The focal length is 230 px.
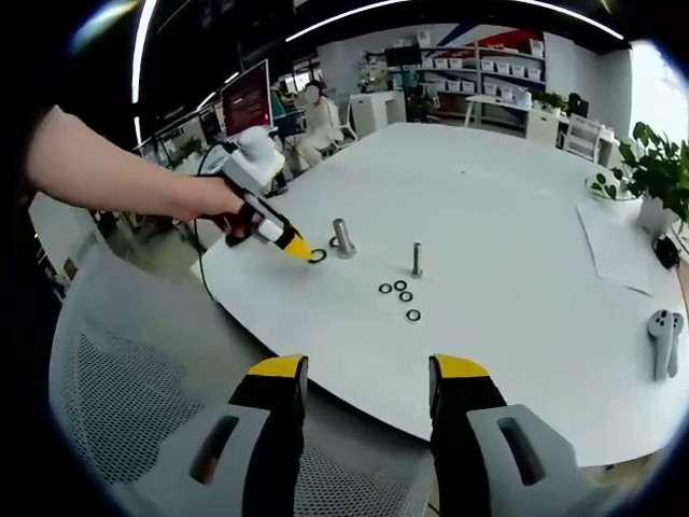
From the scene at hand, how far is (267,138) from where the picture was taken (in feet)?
0.80

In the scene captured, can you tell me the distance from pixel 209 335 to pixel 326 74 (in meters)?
5.97

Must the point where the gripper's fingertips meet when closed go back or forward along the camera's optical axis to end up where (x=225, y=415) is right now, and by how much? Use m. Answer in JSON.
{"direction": "back", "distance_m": 0.077}

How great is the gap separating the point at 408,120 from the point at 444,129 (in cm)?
377.3

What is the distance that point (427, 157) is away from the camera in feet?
2.12

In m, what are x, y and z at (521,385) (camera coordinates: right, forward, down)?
(0.190, 0.180, 0.149)

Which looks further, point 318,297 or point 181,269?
point 181,269

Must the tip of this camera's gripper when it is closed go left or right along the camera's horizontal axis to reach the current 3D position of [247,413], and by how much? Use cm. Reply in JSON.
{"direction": "left", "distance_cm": 4.8}

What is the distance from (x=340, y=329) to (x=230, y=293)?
0.23 meters

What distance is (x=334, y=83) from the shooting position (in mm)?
4279

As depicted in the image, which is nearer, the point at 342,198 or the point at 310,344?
the point at 310,344

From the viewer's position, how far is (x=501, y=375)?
0.650 ft

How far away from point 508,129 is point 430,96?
6.417 feet

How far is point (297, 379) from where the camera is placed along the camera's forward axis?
0.270ft

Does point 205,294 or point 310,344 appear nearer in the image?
point 310,344

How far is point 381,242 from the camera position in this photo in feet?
1.31

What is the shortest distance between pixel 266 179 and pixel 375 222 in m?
0.24

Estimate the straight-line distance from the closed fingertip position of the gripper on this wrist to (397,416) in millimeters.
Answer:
138

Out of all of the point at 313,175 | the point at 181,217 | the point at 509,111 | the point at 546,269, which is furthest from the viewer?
the point at 509,111

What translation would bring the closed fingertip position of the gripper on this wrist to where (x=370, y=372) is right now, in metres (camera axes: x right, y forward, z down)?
(0.004, 0.113, 0.080)

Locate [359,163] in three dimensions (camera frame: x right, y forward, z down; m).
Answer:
(0.003, 0.696, -0.304)

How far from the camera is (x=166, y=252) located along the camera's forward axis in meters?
2.09

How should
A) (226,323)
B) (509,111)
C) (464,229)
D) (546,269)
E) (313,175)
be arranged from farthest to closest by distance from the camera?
(509,111)
(313,175)
(464,229)
(226,323)
(546,269)

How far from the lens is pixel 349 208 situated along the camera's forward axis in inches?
19.70

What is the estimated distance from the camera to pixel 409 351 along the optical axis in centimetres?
25.0

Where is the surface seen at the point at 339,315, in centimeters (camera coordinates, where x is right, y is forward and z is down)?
(-2.6, 30.7, 8.1)

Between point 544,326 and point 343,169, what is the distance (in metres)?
0.66
